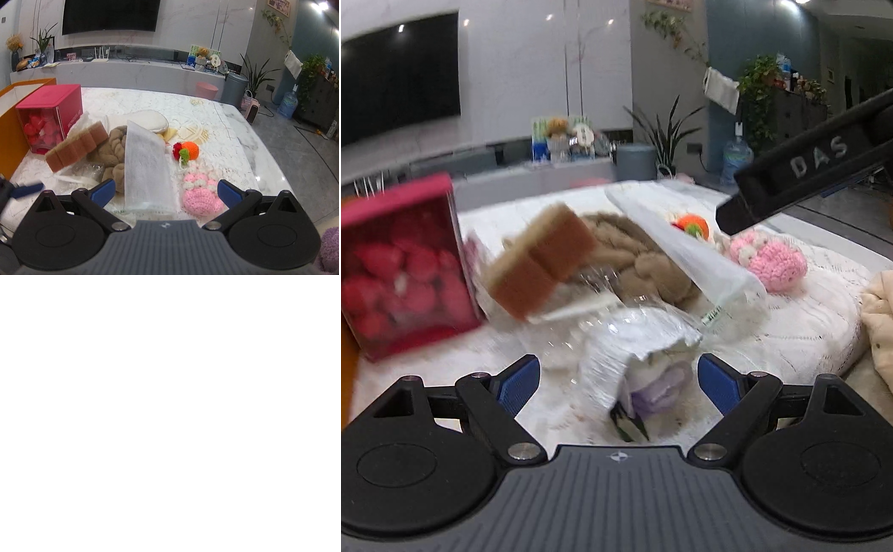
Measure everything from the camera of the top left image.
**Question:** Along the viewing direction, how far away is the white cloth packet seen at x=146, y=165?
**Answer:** 22.2 centimetres

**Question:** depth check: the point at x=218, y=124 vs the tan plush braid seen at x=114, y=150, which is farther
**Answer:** The point at x=218, y=124

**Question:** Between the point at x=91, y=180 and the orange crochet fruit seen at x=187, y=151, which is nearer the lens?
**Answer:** The point at x=91, y=180

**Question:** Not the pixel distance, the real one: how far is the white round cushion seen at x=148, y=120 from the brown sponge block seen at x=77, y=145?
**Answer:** 20.0 centimetres

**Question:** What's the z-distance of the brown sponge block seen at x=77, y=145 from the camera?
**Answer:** 18.4 centimetres

